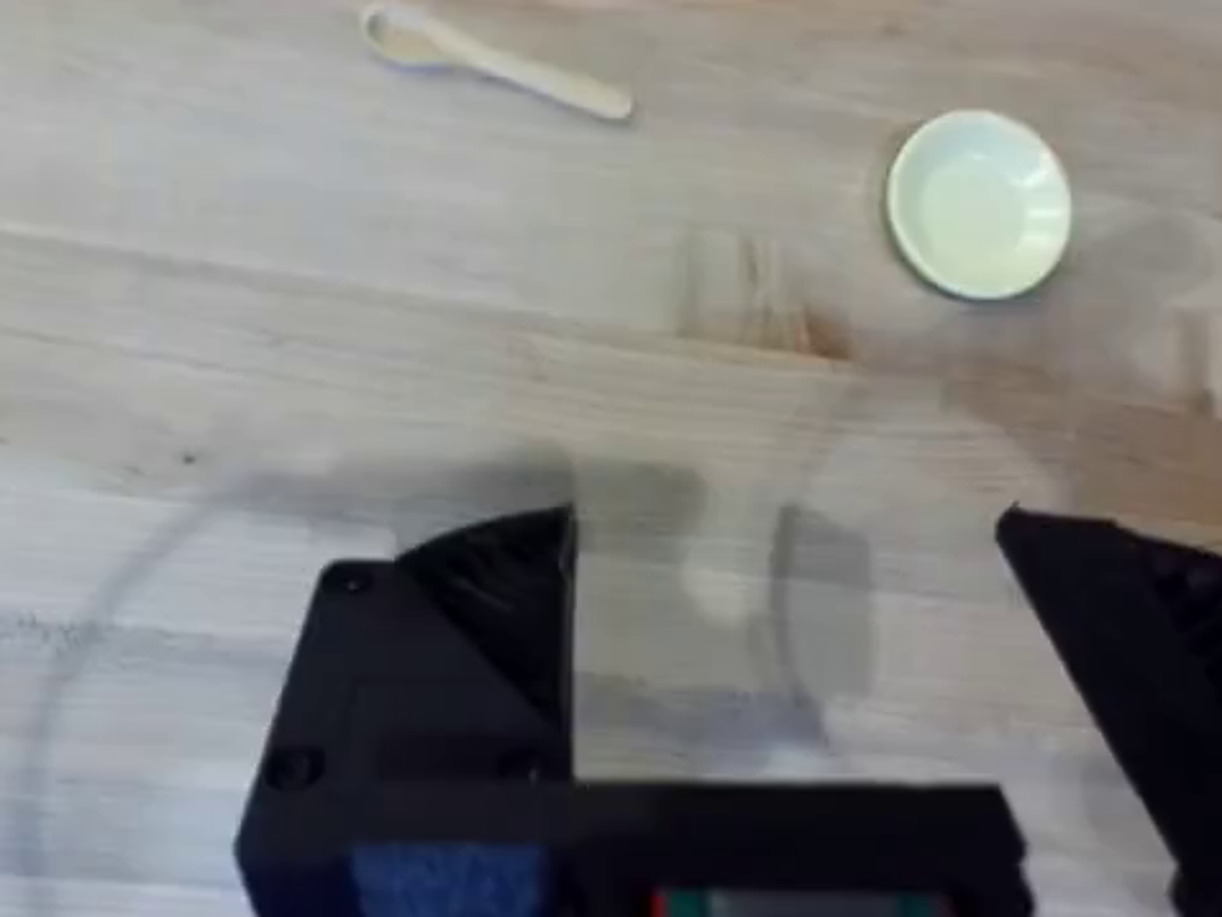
Q1. Looking at the picture, what's the actual width of the pale yellow plate? [mm]
A1. 80 mm.

Q2. please estimate depth for the spoon @ (x=416, y=42)
[mm]
A2. 369 mm.

Q3. What's the 3D distance the pale yellow plate @ (x=979, y=198) to the spoon @ (x=416, y=42)? [mm]
A3. 241 mm.

